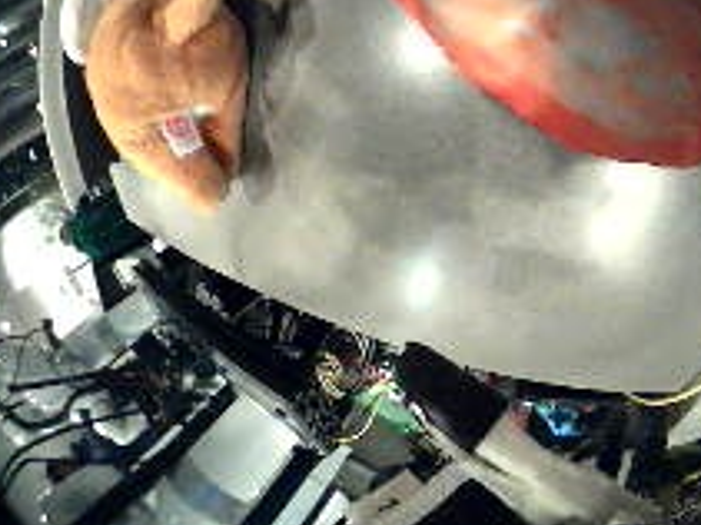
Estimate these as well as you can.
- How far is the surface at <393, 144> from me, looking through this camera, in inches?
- 3.9 in
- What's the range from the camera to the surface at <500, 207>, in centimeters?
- 9.1 cm
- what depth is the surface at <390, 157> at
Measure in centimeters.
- 10.4 cm
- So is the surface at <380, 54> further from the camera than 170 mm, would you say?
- No
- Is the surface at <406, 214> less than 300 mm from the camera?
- Yes
